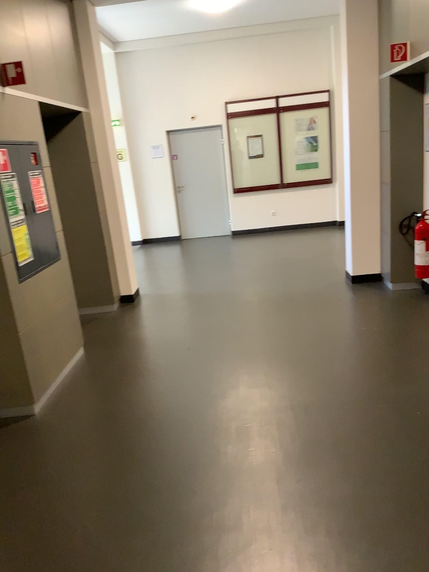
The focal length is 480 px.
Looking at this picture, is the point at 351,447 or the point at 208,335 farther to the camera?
the point at 208,335

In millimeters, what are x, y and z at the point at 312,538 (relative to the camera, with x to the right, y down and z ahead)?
(410, 1068, 1962)

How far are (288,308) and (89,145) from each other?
8.48ft

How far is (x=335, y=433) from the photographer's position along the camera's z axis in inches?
104

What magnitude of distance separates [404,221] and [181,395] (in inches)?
112

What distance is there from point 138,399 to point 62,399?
559 millimetres

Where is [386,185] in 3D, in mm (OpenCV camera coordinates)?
(1693, -922, 4648)

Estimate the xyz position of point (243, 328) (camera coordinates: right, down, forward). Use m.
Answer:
(0.27, 0.44, 4.32)

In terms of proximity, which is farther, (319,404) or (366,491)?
(319,404)

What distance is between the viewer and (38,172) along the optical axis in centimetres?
350

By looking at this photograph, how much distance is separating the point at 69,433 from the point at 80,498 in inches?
24.7

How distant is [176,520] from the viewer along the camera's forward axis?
212 cm

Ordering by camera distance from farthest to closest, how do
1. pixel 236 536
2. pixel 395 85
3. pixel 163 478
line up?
1. pixel 395 85
2. pixel 163 478
3. pixel 236 536

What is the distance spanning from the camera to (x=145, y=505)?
2234 mm

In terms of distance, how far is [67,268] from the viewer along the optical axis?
405 centimetres

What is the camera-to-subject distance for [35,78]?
3.74m

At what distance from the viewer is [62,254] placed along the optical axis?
3967 mm

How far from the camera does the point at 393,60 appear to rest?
12.9ft

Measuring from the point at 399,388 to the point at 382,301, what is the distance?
1692 millimetres

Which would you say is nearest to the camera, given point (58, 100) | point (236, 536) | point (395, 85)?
point (236, 536)

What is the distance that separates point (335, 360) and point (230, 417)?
1039 mm

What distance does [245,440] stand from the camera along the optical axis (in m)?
2.66

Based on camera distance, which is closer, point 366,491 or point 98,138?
point 366,491
